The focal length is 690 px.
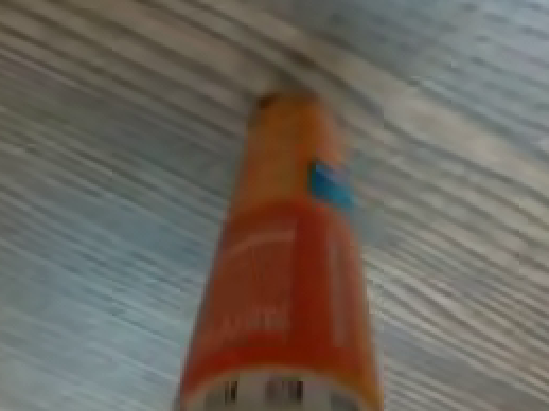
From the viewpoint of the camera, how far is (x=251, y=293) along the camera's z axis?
0.313 ft

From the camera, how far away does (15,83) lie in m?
0.191

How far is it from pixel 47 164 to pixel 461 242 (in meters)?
0.123

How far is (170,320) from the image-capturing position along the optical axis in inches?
8.62

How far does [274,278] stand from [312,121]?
0.272 ft

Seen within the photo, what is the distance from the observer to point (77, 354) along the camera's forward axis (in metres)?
0.226

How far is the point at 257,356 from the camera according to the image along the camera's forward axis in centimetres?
8.0

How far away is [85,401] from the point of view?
0.768 feet

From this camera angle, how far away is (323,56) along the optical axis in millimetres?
184

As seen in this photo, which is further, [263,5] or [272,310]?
[263,5]

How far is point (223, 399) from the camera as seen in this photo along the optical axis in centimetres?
7.3

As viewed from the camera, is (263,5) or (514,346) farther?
(514,346)

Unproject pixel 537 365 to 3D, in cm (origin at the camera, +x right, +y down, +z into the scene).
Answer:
(8.4, 5.1, 21.8)

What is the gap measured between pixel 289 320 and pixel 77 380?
165 millimetres

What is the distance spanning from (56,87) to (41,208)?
1.49 inches

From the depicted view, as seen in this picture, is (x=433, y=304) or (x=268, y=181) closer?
(x=268, y=181)

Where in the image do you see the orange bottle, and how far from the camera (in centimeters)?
(280, 297), 9.3 centimeters

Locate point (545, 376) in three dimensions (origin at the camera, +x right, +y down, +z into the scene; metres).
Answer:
(0.087, 0.055, 0.220)
